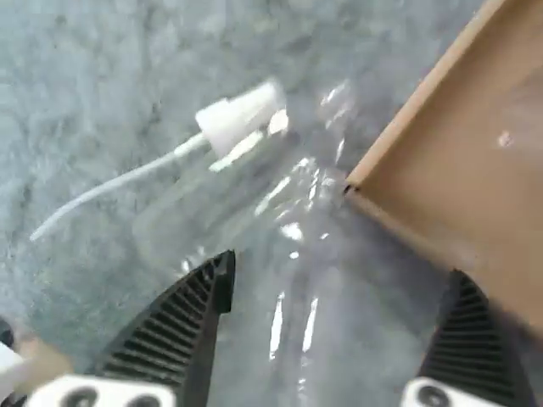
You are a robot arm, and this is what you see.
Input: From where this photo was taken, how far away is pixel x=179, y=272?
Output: In camera coordinates, pixel x=179, y=272 has a depth of 20 cm.
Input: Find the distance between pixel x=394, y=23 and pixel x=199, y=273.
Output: The actual distance between pixel x=394, y=23 and pixel x=199, y=273 is close to 16 cm.
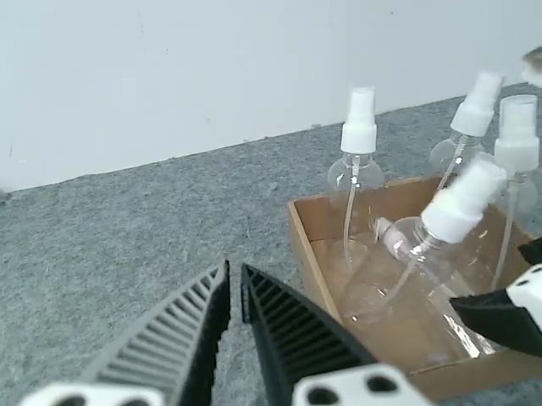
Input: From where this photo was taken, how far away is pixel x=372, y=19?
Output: In camera coordinates, pixel x=372, y=19 has a depth of 49 cm.
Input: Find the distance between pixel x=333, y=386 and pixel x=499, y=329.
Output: The actual distance between pixel x=333, y=386 and pixel x=499, y=329 is close to 14 cm.
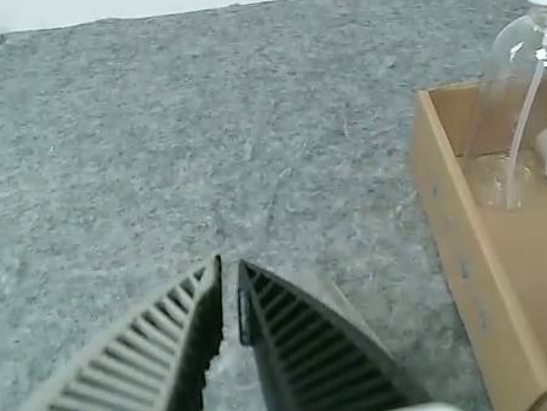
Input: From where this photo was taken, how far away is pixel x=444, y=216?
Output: In camera coordinates, pixel x=444, y=216 has a depth of 30 cm.
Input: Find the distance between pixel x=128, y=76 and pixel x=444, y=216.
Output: The actual distance between pixel x=128, y=76 and pixel x=444, y=216 is close to 31 cm.
